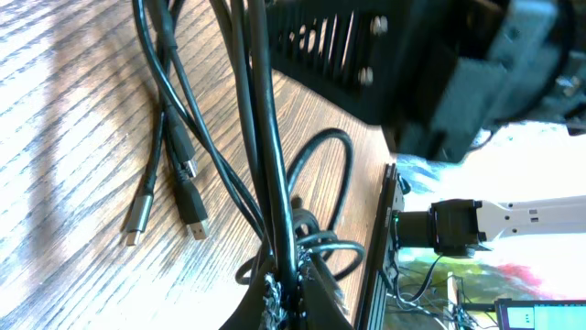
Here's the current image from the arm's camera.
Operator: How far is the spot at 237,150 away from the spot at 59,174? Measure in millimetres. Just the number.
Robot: 130
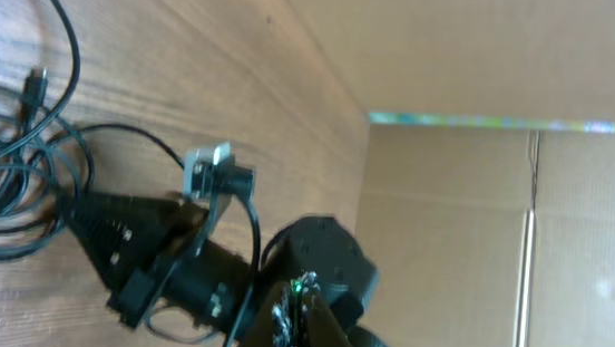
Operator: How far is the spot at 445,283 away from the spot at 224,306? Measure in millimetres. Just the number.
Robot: 846
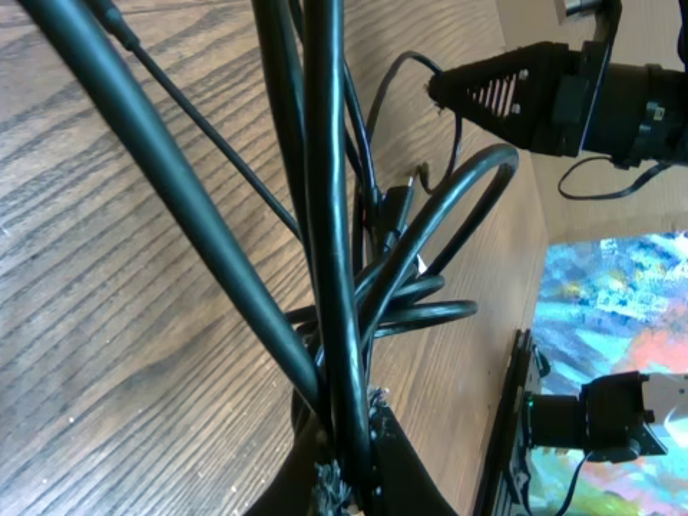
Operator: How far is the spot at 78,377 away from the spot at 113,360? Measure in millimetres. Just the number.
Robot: 14
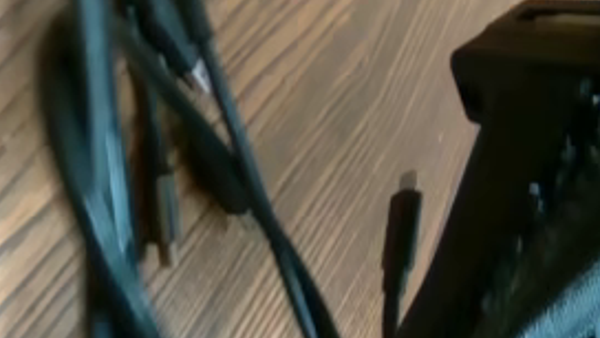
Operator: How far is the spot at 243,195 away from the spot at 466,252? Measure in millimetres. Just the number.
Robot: 137
